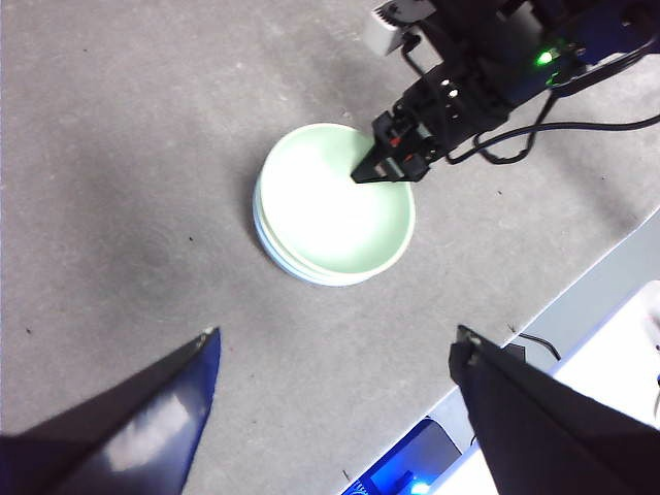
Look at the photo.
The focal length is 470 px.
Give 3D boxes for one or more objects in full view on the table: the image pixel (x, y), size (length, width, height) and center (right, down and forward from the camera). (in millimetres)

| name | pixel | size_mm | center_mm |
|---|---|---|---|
| light blue bowl | [269, 249] | [106, 28, 50] | [-45, 7, 430] |

